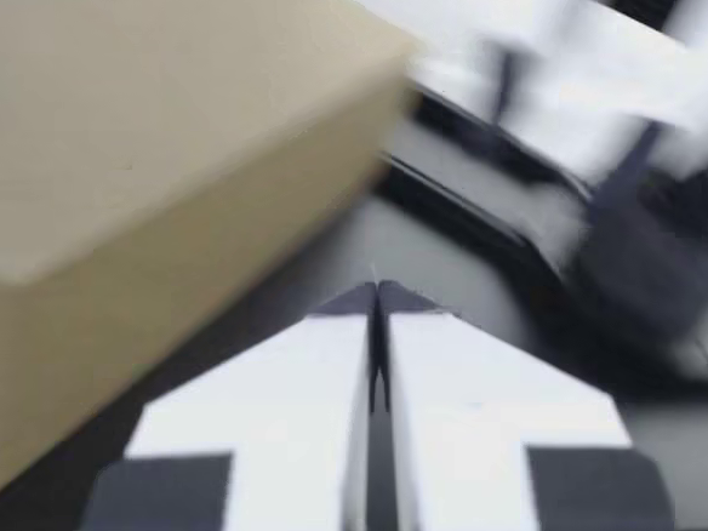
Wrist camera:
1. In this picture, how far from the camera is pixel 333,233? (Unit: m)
0.552 m
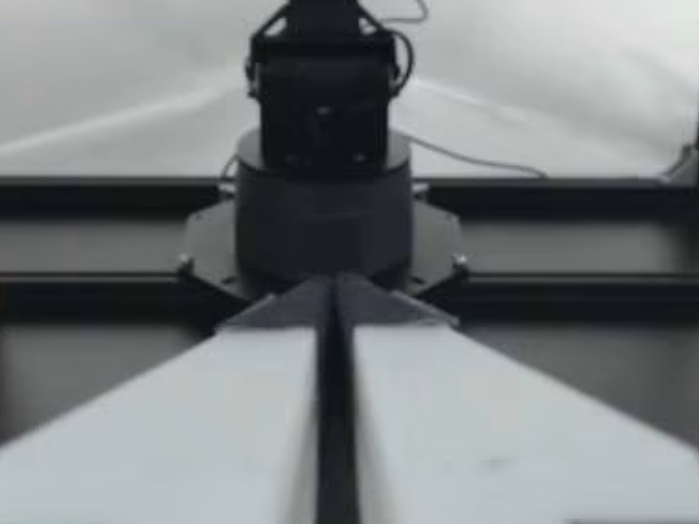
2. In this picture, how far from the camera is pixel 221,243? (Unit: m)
0.810 m
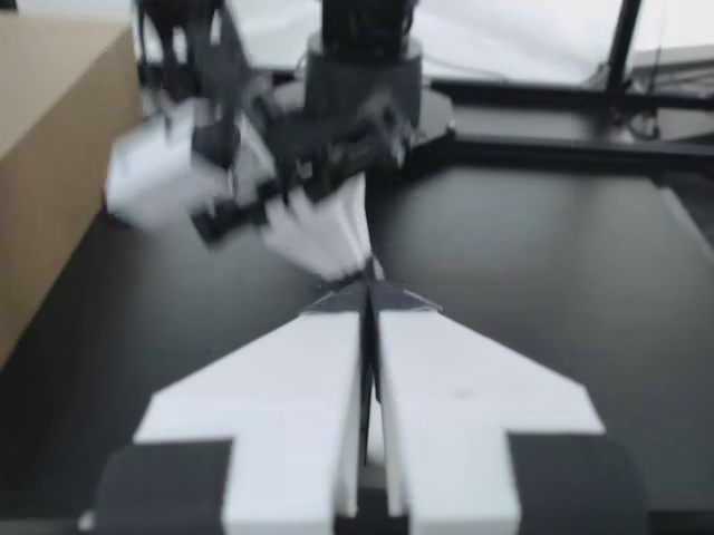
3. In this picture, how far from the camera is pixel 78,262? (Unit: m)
0.550 m
